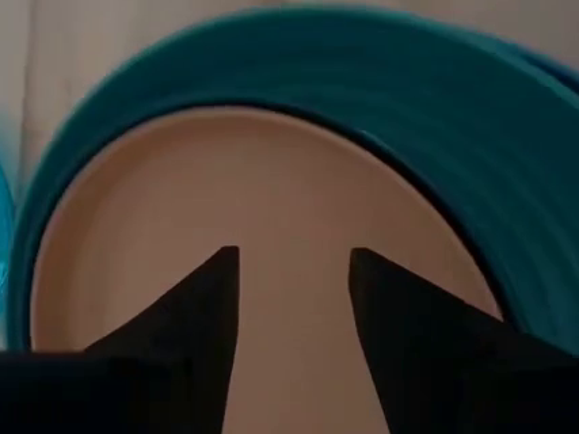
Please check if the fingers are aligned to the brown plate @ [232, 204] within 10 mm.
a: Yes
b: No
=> b: No
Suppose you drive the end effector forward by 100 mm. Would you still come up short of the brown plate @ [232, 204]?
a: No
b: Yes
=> a: No
